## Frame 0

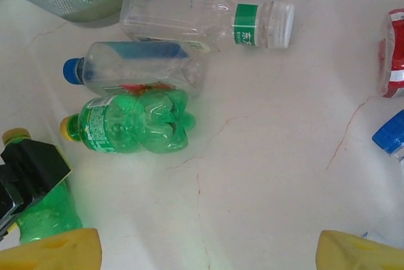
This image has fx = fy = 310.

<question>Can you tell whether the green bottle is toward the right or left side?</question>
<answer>Left</answer>
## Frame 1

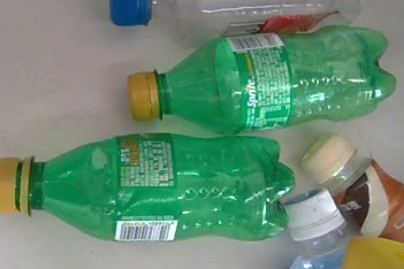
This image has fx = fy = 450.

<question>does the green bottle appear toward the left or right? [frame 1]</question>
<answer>Left</answer>
